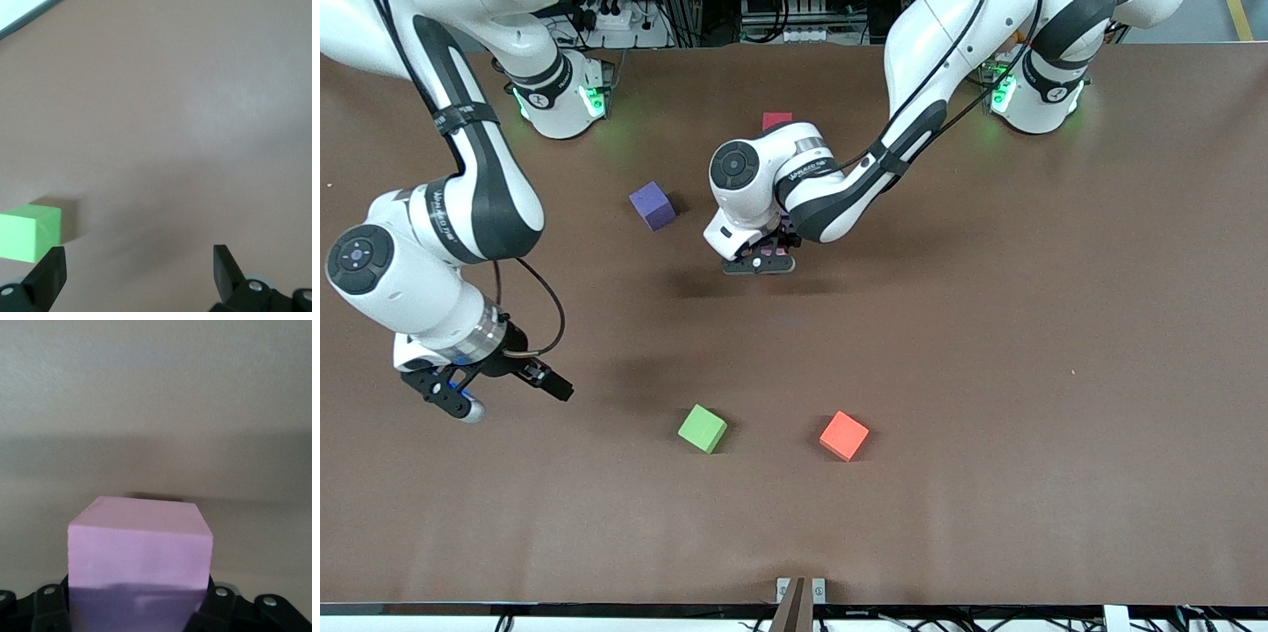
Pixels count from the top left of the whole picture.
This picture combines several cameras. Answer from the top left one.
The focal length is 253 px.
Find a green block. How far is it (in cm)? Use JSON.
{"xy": [29, 231], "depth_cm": 33.8}
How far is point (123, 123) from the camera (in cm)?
37.2
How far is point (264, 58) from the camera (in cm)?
33.6
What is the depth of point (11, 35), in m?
0.39
